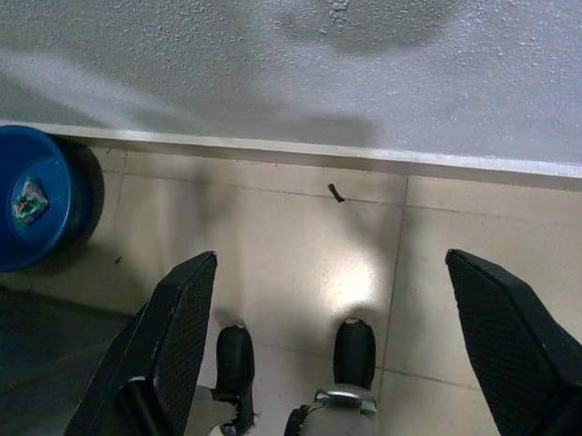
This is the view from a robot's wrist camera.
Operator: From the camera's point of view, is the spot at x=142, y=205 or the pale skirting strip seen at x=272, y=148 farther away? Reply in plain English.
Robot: Of the pale skirting strip seen at x=272, y=148 and the spot at x=142, y=205, the one farther from the camera is the spot at x=142, y=205.
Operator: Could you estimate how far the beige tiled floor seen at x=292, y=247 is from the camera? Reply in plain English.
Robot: The estimated depth of the beige tiled floor seen at x=292, y=247 from the camera is 0.716 metres.
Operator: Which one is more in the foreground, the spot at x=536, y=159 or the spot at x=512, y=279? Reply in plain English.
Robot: When the spot at x=536, y=159 and the spot at x=512, y=279 are compared by distance to the camera, the closer is the spot at x=512, y=279.
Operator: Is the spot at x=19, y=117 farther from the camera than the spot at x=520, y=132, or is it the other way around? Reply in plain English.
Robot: Looking at the spot at x=19, y=117 and the spot at x=520, y=132, the one further back is the spot at x=19, y=117.
